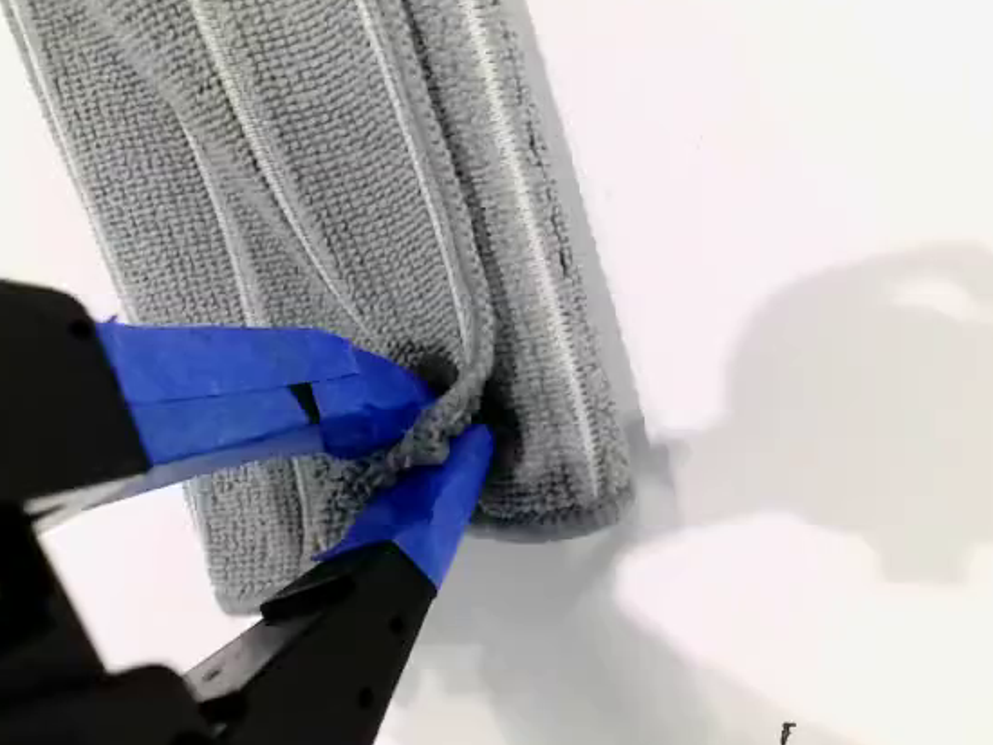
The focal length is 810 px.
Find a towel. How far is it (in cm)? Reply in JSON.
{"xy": [277, 136], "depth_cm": 14.0}
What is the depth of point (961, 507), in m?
0.133
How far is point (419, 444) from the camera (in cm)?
12.3
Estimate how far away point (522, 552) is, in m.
0.159
